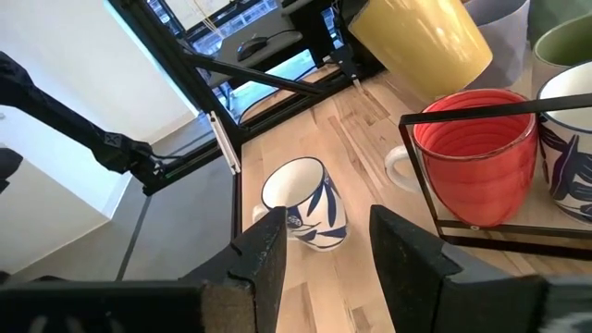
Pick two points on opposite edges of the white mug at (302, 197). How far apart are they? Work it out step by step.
True span ≈ 11.0 cm
Edge pixels: (266, 181), (346, 218)
Span in the image = √((346 - 266)² + (218 - 181)²) = 88 px
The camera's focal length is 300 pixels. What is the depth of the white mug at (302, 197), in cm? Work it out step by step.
Depth = focal length × true span / span in the image = 300 × 11.0 / 88 = 37.5 cm
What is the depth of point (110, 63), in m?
2.993
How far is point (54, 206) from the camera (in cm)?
273.4
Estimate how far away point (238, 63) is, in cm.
100.6
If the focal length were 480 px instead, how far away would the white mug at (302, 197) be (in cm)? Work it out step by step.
Depth = focal length × true span / span in the image = 480 × 11.0 / 88 = 60.0 cm
